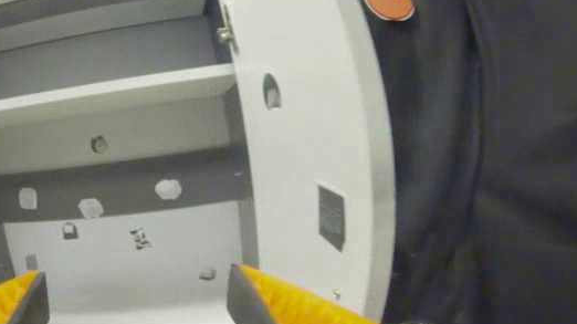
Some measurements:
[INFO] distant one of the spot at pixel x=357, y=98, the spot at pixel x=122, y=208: The spot at pixel x=122, y=208.
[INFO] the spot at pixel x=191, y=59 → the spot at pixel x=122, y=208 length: 0.279 m.
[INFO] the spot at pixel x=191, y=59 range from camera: 0.501 m.
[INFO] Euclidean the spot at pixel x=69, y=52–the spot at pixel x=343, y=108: 0.457 m.
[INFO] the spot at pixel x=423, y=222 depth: 0.692 m.
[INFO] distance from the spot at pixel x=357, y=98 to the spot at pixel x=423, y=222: 0.607 m.
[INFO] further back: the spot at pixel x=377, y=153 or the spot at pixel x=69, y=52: The spot at pixel x=69, y=52.
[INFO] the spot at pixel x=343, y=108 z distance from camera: 0.186 m.
